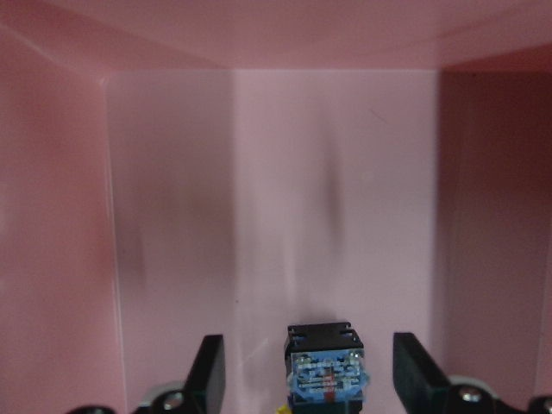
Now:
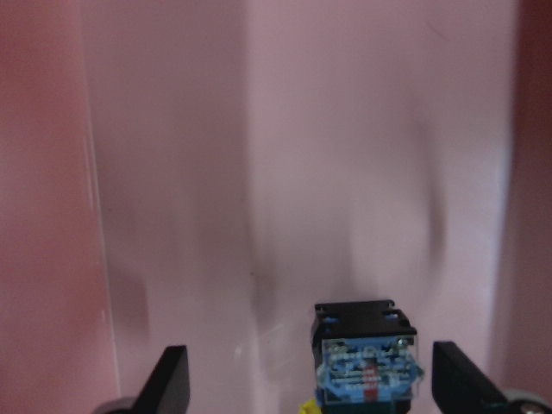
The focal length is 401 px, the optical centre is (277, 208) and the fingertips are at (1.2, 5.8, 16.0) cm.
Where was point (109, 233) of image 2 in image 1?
[122, 269]
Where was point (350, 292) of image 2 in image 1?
[315, 316]
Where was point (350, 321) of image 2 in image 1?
[314, 338]
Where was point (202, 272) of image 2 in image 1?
[198, 301]
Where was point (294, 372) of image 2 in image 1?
[271, 384]
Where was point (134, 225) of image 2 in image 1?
[143, 263]
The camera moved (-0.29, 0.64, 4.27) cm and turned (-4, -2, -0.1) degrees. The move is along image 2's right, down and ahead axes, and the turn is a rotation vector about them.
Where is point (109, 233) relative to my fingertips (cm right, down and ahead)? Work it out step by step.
Match in image 1: (122, 269)
Lens distortion: small
Without the rotation = (122, 269) rotated by (4, 2, 0.1) degrees = (139, 240)
Shift in x = 139 - 109 = 30 px
Pixels from centre = 139 - 277 = -138 px
Depth = (focal length · move right - pixels from centre · move ahead) / shift = (401 · (-0.29) - (-138) · 4.27) / 30 = (-116.29 - (-589.26)) / 30 = 472.97 / 30 = 15.8 cm
Right of the camera = (x - centre x) · depth / focal length = (109 - 277) · 15.8 / 401 = -6.6 cm
Down from the camera = (y - centre y) · depth / focal length = (233 - 208) · 15.8 / 401 = 1.0 cm
Offset = (right, down, depth) - fingertips = (-6.6, 1.0, 15.8) - (1.2, 5.8, 16.0) = (-7.8, -4.8, -0.2) cm
If I closed now, would that point be between the fingertips? no
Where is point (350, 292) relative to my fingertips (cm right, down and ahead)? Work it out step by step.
Match in image 1: (315, 316)
Lens distortion: small
Without the rotation = (315, 316) rotated by (4, 2, 0.1) degrees = (328, 287)
Shift in x = 328 - 350 = -22 px
Pixels from centre = 328 - 277 = 51 px
Depth = (focal length · move right - pixels from centre · move ahead) / shift = (401 · (-0.29) - 51 · 4.27) / (-22) = (-116.29 - 217.77) / (-22) = -334.06 / (-22) = 15.2 cm
Right of the camera = (x - centre x) · depth / focal length = (350 - 277) · 15.2 / 401 = 2.8 cm
Down from the camera = (y - centre y) · depth / focal length = (292 - 208) · 15.2 / 401 = 3.2 cm
Offset = (right, down, depth) - fingertips = (2.8, 3.2, 15.2) - (1.2, 5.8, 16.0) = (1.6, -2.6, -0.8) cm
If I closed now, would that point be between the fingertips? no
